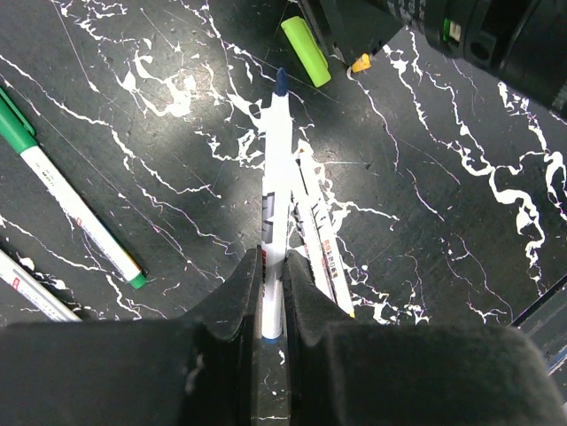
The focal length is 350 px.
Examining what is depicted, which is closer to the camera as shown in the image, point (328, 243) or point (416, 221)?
point (328, 243)

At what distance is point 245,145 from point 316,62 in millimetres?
65

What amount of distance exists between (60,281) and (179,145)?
113mm

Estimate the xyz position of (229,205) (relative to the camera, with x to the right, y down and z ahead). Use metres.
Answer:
(-0.031, -0.006, 0.226)

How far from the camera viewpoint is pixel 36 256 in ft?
0.683

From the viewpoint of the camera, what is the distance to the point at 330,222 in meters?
0.238

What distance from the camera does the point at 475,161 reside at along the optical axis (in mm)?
258

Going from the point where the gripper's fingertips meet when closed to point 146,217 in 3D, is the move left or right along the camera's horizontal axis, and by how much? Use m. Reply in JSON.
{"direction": "left", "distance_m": 0.080}

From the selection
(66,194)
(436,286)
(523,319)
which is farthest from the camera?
(523,319)

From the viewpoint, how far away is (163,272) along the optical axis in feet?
0.745

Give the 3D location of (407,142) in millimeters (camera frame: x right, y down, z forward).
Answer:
(91, -51, 243)

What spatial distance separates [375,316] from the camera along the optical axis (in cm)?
27.1

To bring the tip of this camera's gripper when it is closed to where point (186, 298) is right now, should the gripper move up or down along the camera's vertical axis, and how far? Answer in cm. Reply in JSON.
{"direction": "down", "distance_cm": 3.7}

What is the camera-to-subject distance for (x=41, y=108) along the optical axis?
0.191 m

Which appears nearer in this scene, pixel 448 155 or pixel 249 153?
pixel 249 153

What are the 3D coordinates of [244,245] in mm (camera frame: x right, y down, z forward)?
(-22, 20, 235)

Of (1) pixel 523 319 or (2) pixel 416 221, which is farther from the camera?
(1) pixel 523 319

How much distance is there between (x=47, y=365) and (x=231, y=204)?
19.6 centimetres

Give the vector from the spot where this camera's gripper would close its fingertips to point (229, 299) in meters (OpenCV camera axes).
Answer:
(-0.011, 0.003, -0.057)

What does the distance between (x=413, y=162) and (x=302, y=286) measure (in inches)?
7.06

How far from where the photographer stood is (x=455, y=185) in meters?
0.259

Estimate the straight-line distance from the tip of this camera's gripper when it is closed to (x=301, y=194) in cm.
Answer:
8.7

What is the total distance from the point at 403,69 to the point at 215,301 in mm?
208

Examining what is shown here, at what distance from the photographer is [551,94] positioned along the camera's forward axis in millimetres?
83

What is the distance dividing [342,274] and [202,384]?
8.41 inches

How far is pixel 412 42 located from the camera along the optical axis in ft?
0.742

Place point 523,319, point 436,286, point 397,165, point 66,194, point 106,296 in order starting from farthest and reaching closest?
point 523,319 > point 436,286 > point 397,165 > point 106,296 > point 66,194
